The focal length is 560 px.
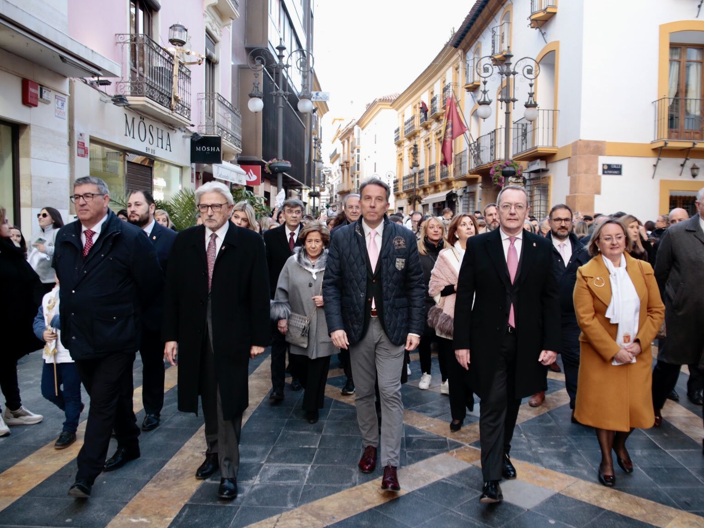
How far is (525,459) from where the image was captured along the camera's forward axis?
422 cm

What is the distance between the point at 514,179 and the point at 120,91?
966 cm

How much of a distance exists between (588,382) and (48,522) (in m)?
3.54

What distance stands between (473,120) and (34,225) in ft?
76.8

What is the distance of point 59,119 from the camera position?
31.4ft

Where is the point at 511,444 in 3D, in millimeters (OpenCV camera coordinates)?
(1298, 1468, 4521)

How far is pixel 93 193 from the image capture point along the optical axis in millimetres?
3853

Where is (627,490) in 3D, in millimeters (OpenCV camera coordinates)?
(1851, 1525, 3698)

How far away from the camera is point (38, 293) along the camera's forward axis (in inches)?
187

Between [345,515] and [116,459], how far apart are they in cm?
183

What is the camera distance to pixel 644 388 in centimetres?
381

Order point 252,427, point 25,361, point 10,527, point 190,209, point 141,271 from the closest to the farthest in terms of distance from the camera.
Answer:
point 10,527 → point 141,271 → point 252,427 → point 25,361 → point 190,209

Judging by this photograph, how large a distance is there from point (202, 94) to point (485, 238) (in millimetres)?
14837

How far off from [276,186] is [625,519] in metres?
32.3

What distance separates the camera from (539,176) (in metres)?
18.7

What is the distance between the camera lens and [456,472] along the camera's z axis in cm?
402

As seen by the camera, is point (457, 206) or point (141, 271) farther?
point (457, 206)

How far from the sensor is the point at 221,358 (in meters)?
3.73

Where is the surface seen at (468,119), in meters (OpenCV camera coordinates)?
(6.19, -7.67, 29.70)

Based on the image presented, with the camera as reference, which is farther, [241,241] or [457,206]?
[457,206]

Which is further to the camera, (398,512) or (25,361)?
(25,361)

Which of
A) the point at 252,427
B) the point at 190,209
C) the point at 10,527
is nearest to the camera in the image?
the point at 10,527

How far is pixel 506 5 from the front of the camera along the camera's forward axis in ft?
73.7
